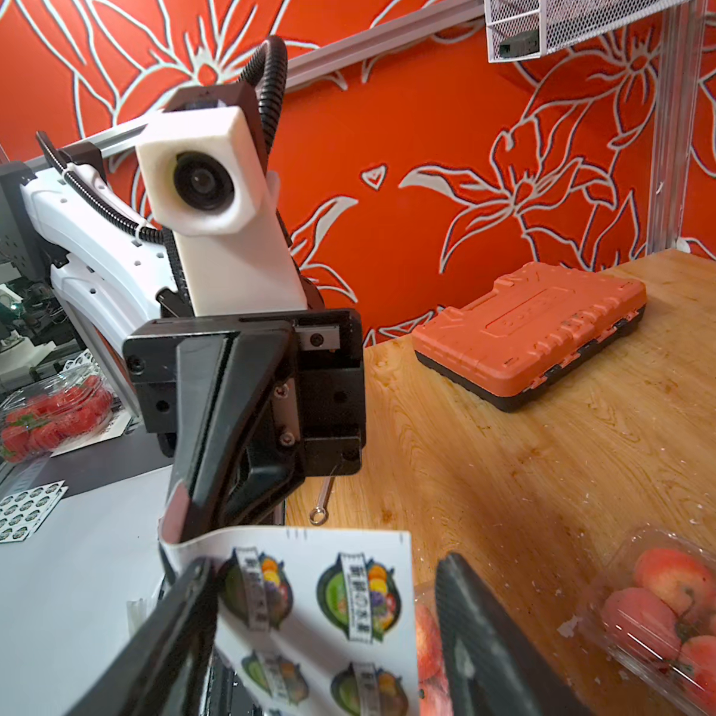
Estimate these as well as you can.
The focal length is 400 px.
Prompt: Is the separation between the white sticker sheet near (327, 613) and the tool tip below 20 mm?
Response: yes

